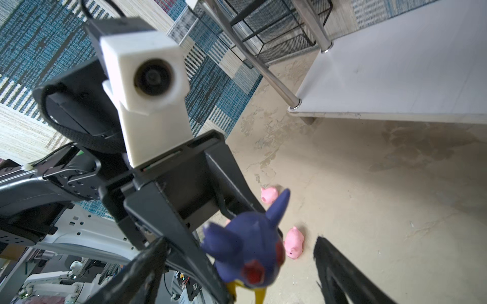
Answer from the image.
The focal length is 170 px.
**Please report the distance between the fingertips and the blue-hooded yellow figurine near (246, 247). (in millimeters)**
Estimated at 20mm.

